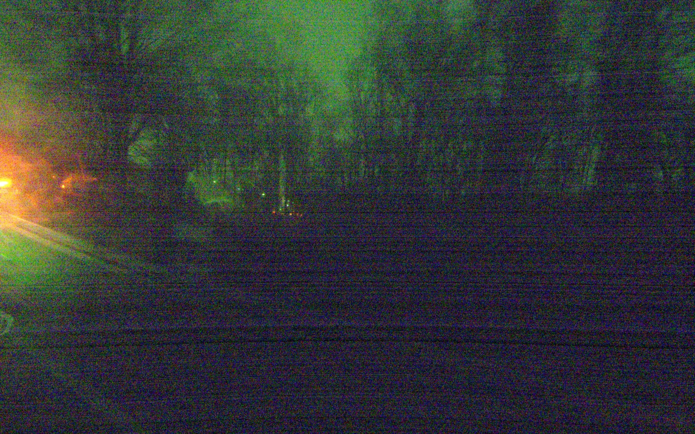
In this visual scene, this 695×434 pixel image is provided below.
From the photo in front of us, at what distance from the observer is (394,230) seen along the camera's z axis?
6855 mm

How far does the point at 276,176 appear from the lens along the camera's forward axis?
870 centimetres

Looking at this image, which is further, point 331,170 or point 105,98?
point 105,98

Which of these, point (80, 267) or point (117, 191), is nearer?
point (80, 267)

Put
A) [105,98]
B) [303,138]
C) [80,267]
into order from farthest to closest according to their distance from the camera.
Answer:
[105,98] > [303,138] > [80,267]

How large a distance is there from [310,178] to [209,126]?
5751mm

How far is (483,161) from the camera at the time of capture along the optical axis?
11065 mm

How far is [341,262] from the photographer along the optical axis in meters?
7.29

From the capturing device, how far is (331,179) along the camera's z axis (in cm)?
780

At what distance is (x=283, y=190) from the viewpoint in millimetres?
8419

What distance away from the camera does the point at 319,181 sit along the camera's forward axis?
7888mm

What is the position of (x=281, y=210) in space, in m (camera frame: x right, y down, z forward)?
(-1.66, -0.37, 8.72)

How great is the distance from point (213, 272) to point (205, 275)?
25 cm

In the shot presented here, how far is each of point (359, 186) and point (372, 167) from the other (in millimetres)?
700

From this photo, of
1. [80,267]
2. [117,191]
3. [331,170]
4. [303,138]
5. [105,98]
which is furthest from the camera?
[117,191]

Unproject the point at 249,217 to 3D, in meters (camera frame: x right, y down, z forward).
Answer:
(-2.47, -0.22, 8.83)

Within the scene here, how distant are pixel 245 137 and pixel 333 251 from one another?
16312 mm

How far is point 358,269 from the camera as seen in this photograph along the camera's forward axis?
7.03m

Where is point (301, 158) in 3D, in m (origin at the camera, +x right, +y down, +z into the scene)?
(-1.16, -1.59, 8.71)

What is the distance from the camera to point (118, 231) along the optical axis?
14707 millimetres

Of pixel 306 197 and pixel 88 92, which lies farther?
pixel 88 92

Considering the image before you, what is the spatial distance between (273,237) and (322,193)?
1714mm

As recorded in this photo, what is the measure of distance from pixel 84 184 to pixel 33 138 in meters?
12.0
